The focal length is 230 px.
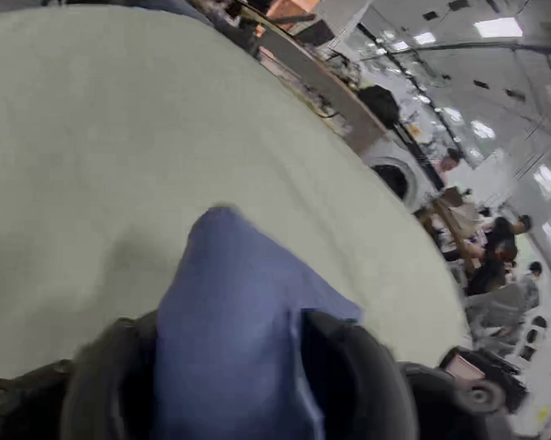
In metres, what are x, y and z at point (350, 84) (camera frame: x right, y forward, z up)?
(0.454, 1.161, 0.756)

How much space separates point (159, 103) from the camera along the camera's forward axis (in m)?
0.236

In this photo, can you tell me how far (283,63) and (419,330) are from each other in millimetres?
1269

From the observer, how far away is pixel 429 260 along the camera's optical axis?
2.895ft

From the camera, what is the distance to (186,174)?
210 mm

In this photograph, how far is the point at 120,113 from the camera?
0.607 ft

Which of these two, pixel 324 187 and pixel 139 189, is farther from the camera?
pixel 324 187

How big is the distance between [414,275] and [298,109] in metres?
0.616

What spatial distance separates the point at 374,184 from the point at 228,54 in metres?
0.672

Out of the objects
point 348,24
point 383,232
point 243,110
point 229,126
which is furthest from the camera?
point 348,24

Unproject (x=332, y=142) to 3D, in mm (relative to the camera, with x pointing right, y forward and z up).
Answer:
(194, 745, 254)

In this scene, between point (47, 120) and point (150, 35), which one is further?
point (150, 35)

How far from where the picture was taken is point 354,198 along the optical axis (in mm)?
538

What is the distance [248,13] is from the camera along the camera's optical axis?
2.485 ft

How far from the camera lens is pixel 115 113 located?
0.592ft

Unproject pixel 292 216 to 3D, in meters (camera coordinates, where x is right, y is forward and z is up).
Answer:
(0.021, 0.297, 0.004)

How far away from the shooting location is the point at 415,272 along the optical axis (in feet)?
1.982

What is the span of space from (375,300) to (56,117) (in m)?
0.458

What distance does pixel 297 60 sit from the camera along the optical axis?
97.0cm

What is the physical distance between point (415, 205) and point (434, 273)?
76.1cm

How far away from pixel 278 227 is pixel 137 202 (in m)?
0.154

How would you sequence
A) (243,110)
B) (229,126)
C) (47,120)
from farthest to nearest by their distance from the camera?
(243,110), (229,126), (47,120)

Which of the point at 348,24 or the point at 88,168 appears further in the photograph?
the point at 348,24
